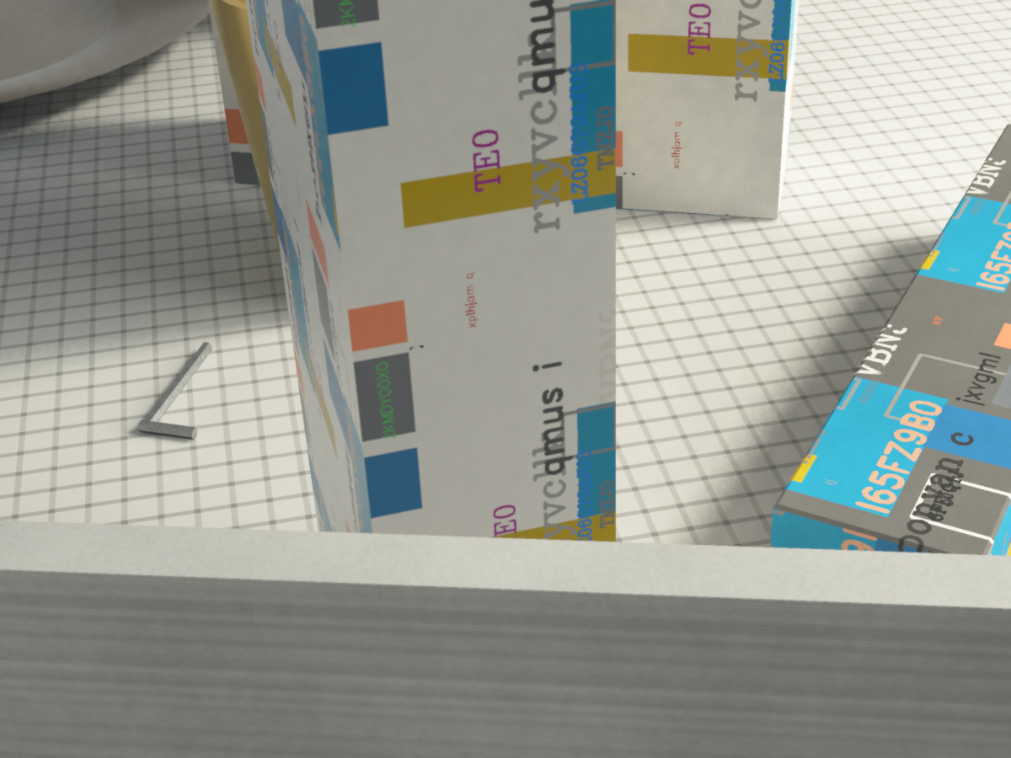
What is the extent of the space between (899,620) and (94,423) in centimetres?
29.4

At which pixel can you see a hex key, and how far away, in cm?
(170, 397), 44.9 cm

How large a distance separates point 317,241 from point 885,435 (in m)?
0.162

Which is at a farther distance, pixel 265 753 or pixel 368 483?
pixel 368 483

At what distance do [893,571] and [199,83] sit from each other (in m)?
0.479

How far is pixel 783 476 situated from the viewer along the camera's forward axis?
413 mm

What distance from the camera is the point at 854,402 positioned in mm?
373

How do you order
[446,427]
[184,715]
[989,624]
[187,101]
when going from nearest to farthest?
1. [989,624]
2. [184,715]
3. [446,427]
4. [187,101]

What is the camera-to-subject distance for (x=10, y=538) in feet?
0.710

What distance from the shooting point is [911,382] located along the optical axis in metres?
0.379

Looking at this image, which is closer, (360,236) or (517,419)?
(360,236)

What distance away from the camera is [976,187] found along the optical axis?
0.456m

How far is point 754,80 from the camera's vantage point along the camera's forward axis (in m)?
0.497

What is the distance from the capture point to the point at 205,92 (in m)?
0.623

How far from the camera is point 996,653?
0.202 metres

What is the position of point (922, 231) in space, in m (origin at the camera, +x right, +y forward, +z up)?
(0.133, 0.514, 0.047)

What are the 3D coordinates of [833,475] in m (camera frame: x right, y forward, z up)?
(0.071, 0.351, -0.021)

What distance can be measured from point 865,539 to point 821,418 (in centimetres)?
10.0
